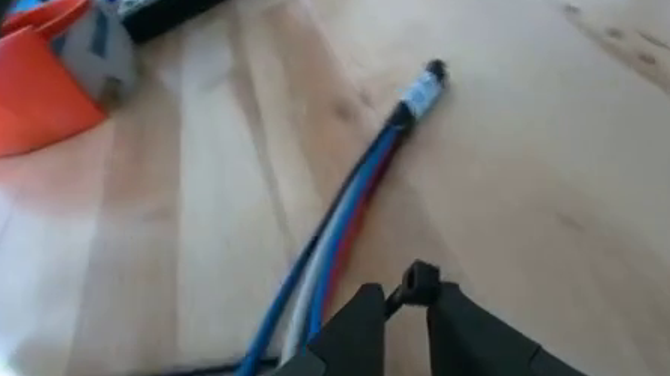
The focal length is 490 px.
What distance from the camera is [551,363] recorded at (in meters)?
0.065

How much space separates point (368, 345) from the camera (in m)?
0.073

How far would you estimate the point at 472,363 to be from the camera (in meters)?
0.071

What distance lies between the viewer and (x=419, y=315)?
10.6cm

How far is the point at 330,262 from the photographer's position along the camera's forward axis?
12.0 centimetres

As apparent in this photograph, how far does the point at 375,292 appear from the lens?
9.7 centimetres

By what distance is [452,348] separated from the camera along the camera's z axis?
81 millimetres

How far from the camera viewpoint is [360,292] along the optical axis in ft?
0.319
